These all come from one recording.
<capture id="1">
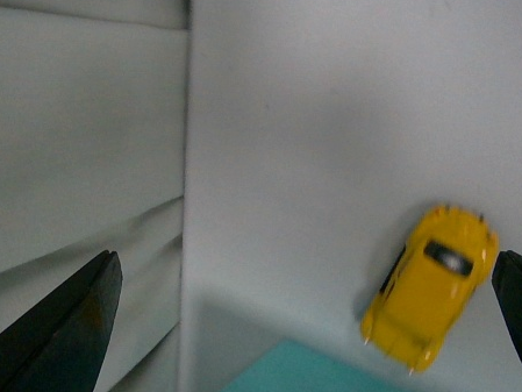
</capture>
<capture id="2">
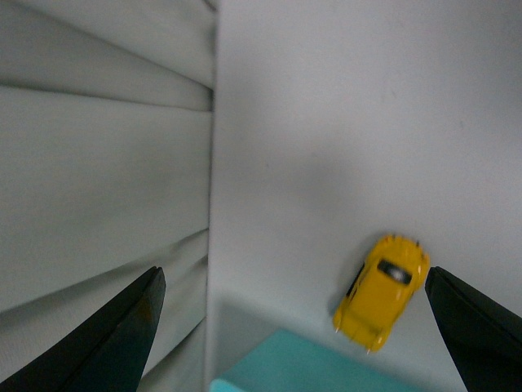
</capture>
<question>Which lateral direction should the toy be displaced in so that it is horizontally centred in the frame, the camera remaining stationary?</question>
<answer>Left.</answer>
